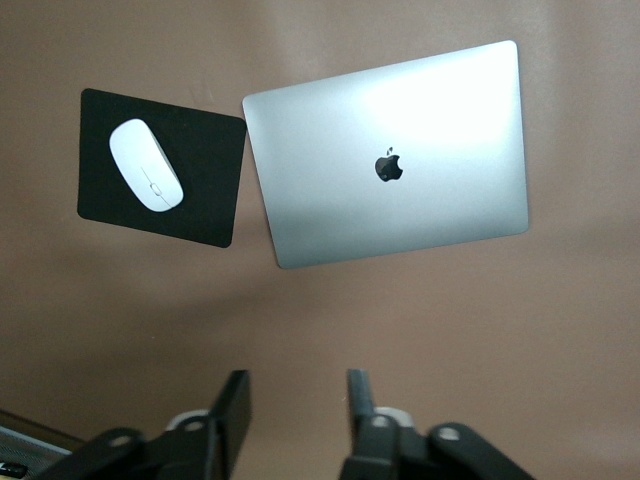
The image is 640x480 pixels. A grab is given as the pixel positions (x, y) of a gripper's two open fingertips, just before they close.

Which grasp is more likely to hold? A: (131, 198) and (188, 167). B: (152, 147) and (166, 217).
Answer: A

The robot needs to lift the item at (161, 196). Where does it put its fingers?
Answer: [[125, 185], [174, 144]]

